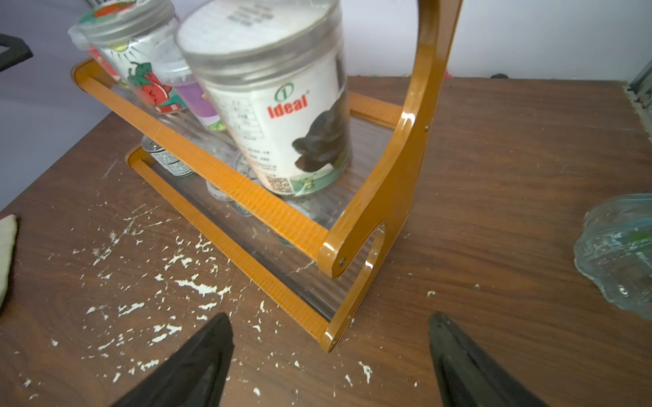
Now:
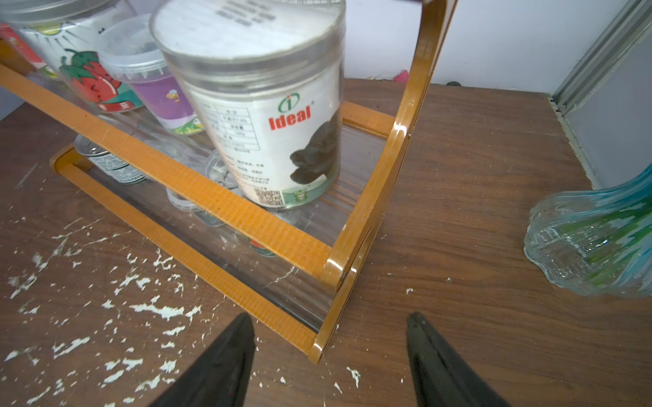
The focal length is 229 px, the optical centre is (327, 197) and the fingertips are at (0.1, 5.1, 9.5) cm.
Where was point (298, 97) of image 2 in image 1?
[292, 87]
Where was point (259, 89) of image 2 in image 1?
[255, 80]
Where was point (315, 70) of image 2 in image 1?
[306, 60]
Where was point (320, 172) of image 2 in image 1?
[325, 161]
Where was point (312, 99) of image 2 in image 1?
[307, 89]
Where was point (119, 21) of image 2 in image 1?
[169, 36]
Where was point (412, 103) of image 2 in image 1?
[418, 92]
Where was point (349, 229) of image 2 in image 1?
[346, 215]
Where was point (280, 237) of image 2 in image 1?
[287, 221]
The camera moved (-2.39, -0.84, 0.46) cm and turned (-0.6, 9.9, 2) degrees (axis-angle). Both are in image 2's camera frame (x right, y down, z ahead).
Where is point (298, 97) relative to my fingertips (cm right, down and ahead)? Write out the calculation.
Match in image 1: (292, 87)
Lens distortion: small
With the camera's turn undone = (292, 87) rotated by (0.6, -9.9, -2) degrees = (246, 81)
Shift in x = 246 - 298 = -52 px
Pixels from centre = 246 - 327 = -81 px
Depth = (focal length * move right - pixels from centre * move ahead) / shift = (229 * (-2.39) - (-81) * 0.46) / (-52) = (-547.31 - (-37.26)) / (-52) = -510.05 / (-52) = 9.8 cm
Right of the camera ~ -1.3 cm
Down from the camera ~ -4.0 cm
From the fingertips = (right, down, depth) - fingertips = (-1.3, -4.0, 9.8) - (0.1, 5.1, 9.5) = (-1.4, -9.1, 0.3) cm
Between the fingers? no
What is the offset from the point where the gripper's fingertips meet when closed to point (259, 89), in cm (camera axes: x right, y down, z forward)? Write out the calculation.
Match in image 1: (255, 80)
Lens distortion: small
With the camera's turn undone = (255, 80) rotated by (0.6, -9.9, -2) degrees = (203, 71)
Shift in x = 203 - 259 = -56 px
Pixels from centre = 203 - 327 = -124 px
Depth = (focal length * move right - pixels from centre * move ahead) / shift = (229 * (-2.39) - (-124) * 0.46) / (-56) = (-547.31 - (-57.04)) / (-56) = -490.27 / (-56) = 8.8 cm
Right of the camera ~ -2.6 cm
Down from the camera ~ -3.9 cm
From the fingertips = (right, down, depth) - fingertips = (-2.6, -3.9, 8.8) - (0.1, 5.1, 9.5) = (-2.7, -9.0, -0.7) cm
Between the fingers? no
